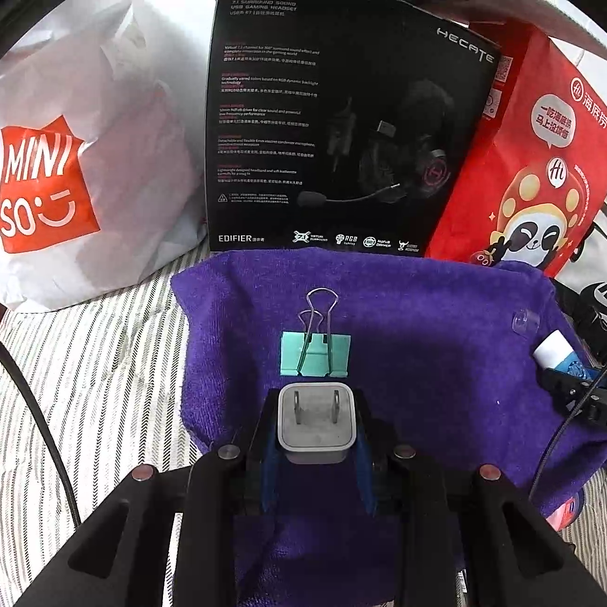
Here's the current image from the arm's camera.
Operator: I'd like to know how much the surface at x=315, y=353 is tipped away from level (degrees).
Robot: 48 deg
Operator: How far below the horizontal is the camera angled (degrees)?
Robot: 47 deg
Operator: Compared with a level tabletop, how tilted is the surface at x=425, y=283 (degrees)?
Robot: 66 deg
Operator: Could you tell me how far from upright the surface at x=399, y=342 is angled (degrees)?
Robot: 89 deg
